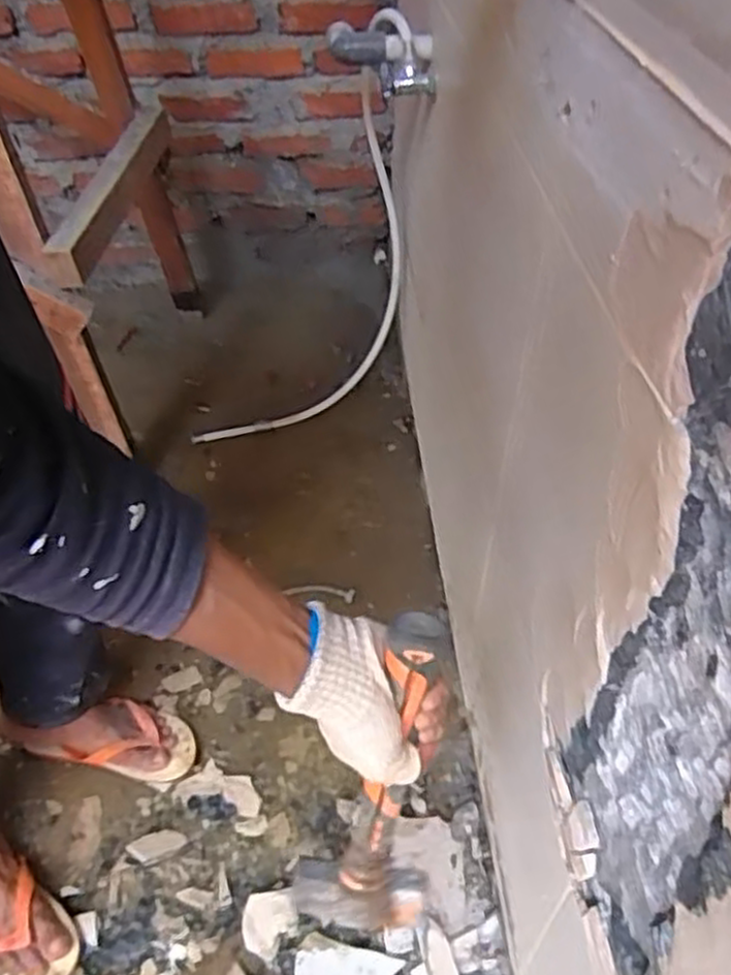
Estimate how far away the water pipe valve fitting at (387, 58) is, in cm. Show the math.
Opposite edges: (338, 20), (432, 95)
Physical span ≈ 15.5 cm
Apparent span = √((432 - 338)² + (95 - 20)²) = 120 px
Focal length ≈ 770 px
Depth = focal length · physical span / apparent span = 770 · 15.5 / 120 = 99.5 cm
